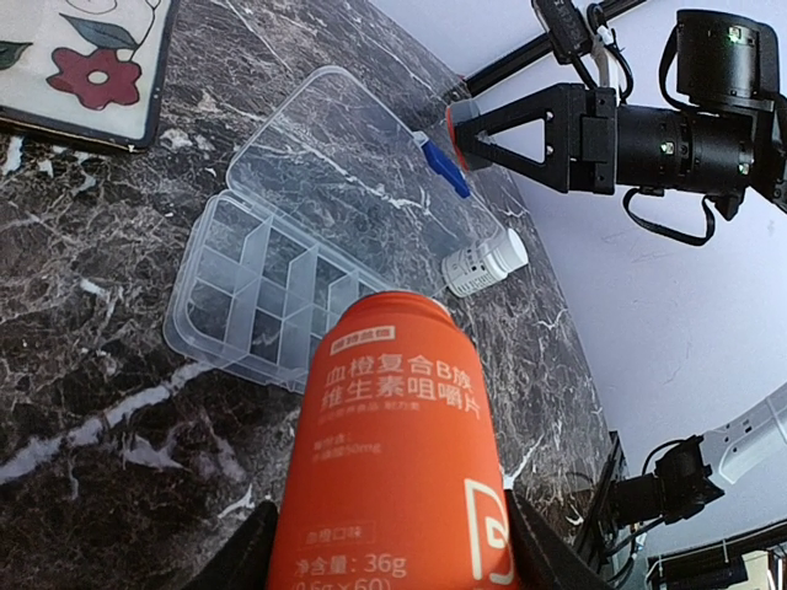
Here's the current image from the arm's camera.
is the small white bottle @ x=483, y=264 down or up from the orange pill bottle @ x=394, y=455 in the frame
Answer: up
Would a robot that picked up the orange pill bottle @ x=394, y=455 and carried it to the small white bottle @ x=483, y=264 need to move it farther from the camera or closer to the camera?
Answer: farther
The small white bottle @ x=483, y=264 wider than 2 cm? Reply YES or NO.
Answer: YES
